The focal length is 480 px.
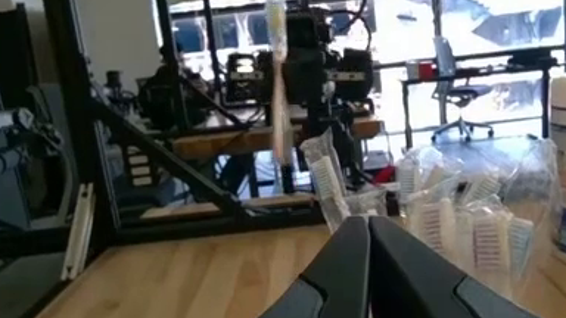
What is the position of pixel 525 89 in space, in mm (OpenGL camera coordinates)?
(2284, 660, -4316)

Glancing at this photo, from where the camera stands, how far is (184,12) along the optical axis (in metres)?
3.54

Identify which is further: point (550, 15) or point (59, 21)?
point (550, 15)

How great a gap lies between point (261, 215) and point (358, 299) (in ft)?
2.31

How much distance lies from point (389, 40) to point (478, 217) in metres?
4.59

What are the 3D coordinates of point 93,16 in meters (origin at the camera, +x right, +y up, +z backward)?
(-1.399, 1.060, -3.714)

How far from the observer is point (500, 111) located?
4392mm

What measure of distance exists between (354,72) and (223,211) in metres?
0.33

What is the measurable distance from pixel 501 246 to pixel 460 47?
4.67 meters

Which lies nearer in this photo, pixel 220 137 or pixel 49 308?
pixel 49 308

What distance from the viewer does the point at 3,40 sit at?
3.42 metres

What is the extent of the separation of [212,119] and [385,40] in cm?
295.6

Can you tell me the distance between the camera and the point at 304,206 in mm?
799

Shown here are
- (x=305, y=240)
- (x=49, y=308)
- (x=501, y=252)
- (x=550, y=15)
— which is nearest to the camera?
(x=501, y=252)

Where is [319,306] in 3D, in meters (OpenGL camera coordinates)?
(0.005, -0.020, -0.065)

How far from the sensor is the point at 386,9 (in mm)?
4526

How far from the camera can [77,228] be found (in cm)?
72.7

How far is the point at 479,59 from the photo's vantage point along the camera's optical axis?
14.312 ft

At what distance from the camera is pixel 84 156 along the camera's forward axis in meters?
0.76

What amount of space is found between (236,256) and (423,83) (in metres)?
4.04

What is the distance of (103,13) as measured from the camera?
3704 millimetres

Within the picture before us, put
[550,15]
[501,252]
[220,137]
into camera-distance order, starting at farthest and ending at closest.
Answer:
[550,15] > [220,137] > [501,252]

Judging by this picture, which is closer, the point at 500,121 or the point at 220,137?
the point at 220,137
